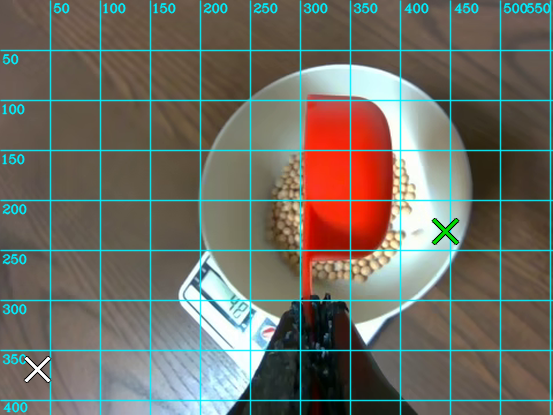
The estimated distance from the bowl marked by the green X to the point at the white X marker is sixteen inches.
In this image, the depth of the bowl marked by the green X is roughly nine inches.
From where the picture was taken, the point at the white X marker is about fifteen inches away.
